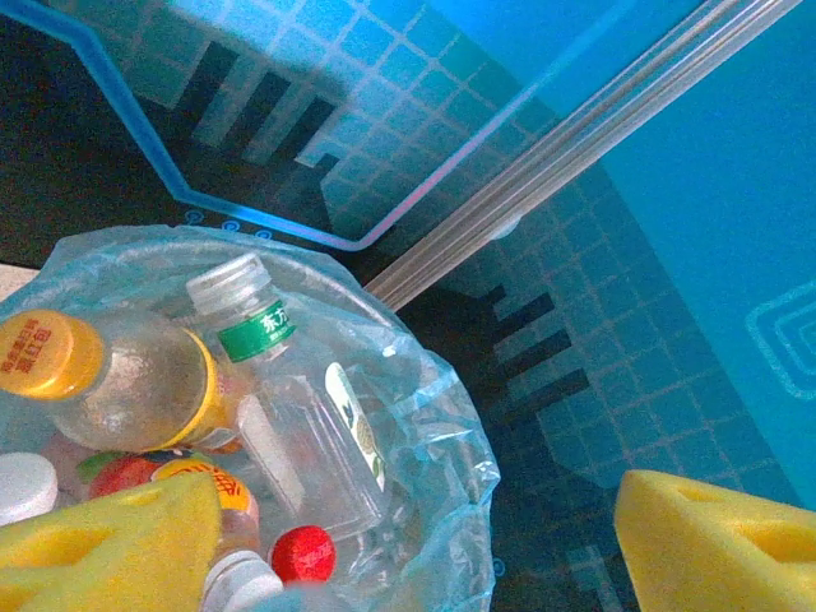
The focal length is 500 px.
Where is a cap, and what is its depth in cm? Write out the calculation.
Location: (52, 353)
Opposite edges: (52, 310), (52, 399)
Span in the image = 399 - 310 = 89 px
True span ≈ 3.1 cm
Distance = focal length × true span / span in the image = 500 × 3.1 / 89 = 17.4 cm
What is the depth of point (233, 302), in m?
0.248
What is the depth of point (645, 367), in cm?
43.5
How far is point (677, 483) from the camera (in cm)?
8.2
